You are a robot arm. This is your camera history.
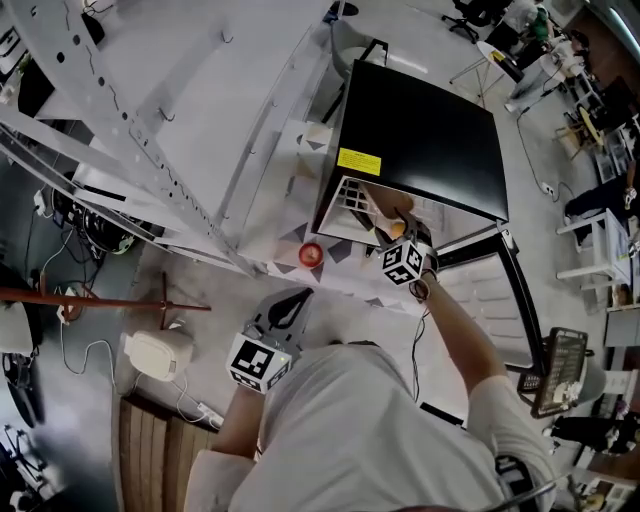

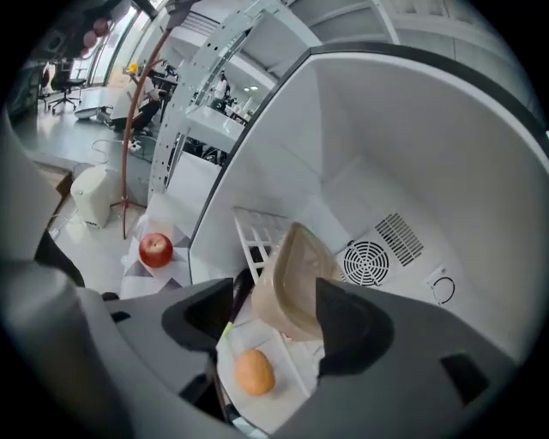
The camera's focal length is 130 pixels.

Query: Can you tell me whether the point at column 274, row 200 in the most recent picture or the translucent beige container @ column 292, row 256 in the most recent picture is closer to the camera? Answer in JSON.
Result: {"estimate": "translucent beige container @ column 292, row 256 in the most recent picture"}
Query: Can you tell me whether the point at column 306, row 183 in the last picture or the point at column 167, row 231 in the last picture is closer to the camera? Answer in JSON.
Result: {"estimate": "point at column 306, row 183 in the last picture"}
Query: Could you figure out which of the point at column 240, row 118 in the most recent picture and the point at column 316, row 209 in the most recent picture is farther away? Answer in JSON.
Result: {"estimate": "point at column 240, row 118 in the most recent picture"}
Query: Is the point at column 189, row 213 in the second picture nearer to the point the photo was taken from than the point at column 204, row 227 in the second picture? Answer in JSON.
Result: {"estimate": false}
